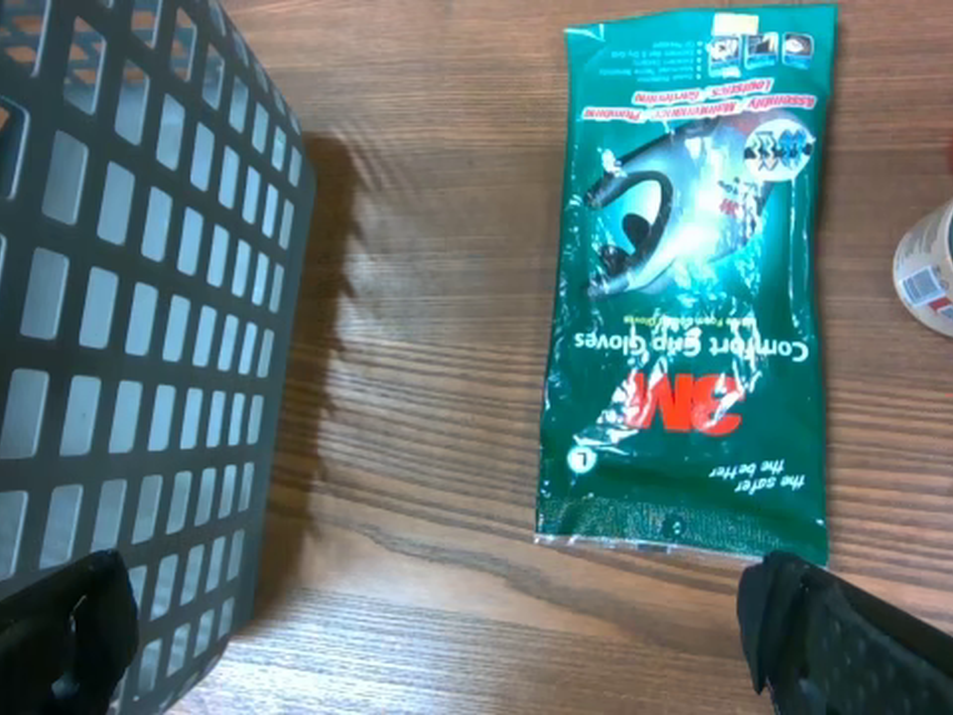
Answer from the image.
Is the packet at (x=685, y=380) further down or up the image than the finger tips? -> Up.
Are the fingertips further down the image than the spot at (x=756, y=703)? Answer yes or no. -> No.
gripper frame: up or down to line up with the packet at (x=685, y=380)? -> Down.
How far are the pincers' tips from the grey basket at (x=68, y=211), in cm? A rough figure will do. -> 17cm.
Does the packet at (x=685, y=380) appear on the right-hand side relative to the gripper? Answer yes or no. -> Yes.
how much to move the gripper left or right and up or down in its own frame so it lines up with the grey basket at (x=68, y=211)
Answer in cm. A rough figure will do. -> Left 12cm, up 3cm.
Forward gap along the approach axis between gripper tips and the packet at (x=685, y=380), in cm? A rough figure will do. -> 22cm.
